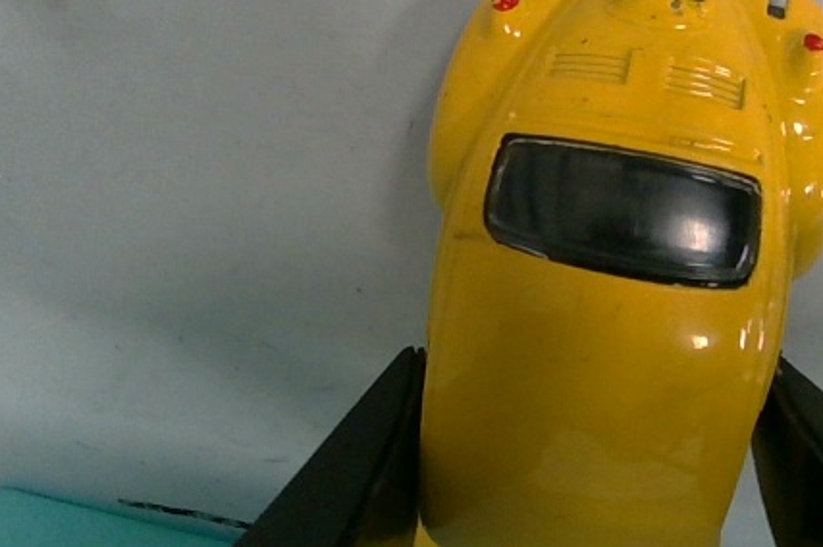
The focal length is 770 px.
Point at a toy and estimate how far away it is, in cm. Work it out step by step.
Position in the image: (640, 130)
Edge pixels: (441, 240), (781, 333)
Apparent size = √((781 - 441)² + (333 - 240)²) = 352 px
Real size ≈ 3.6 cm
Distance = focal length · real size / apparent size = 770 · 3.6 / 352 = 7.9 cm
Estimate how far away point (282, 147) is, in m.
0.117
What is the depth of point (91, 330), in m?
0.145
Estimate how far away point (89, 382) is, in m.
0.152
